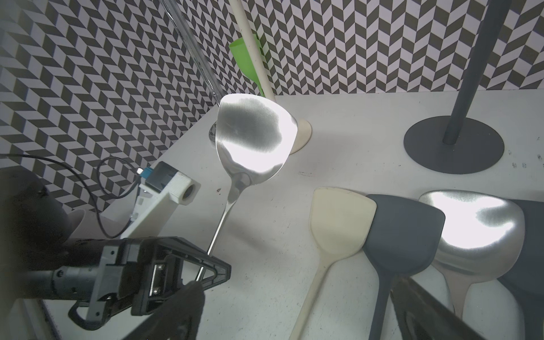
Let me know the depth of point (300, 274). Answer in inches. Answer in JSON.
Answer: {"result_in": 10.6}
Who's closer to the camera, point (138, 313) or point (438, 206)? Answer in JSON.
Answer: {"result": "point (138, 313)"}
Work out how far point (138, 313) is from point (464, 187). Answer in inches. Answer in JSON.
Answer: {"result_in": 17.1}
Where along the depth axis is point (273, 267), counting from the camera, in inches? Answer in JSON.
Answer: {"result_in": 11.2}
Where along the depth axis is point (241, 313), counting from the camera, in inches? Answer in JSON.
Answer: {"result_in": 10.1}
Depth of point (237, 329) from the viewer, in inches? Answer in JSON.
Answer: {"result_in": 9.8}
